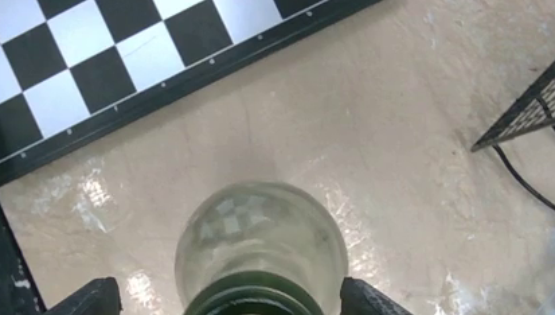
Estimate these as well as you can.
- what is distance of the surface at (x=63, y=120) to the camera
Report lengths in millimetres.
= 389
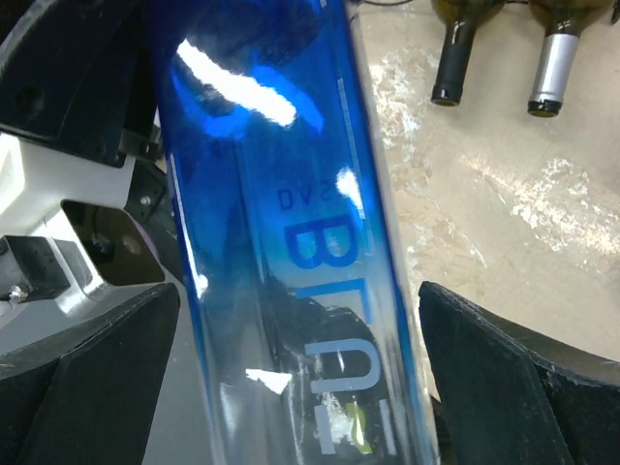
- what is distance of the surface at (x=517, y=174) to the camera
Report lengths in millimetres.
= 456
